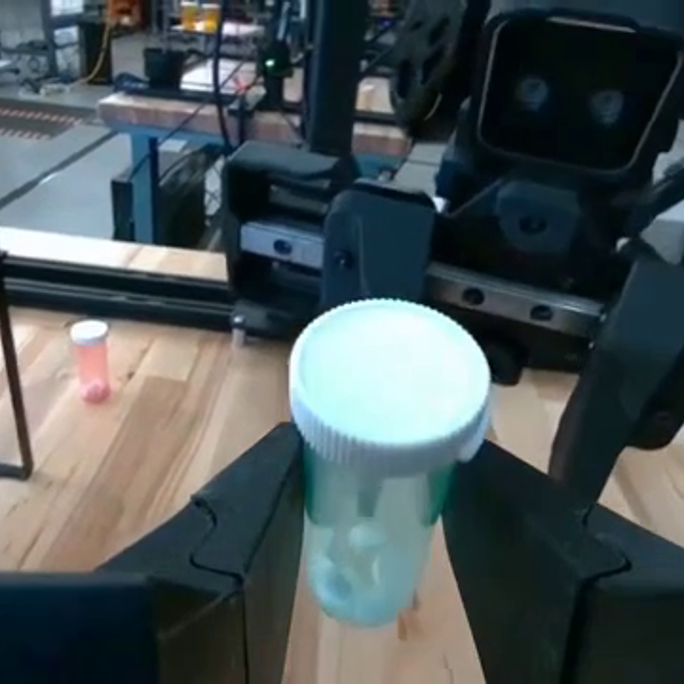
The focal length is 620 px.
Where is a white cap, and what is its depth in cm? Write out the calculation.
Position in the image: (390, 369)
Edge pixels: (289, 388), (489, 388)
Apparent span = 489 - 289 = 200 px
Actual span ≈ 2.8 cm
Distance from the camera = focal length × actual span / apparent span = 620 × 2.8 / 200 = 8.7 cm
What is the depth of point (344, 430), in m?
0.08
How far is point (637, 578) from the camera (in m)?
0.06
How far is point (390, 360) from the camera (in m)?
0.09
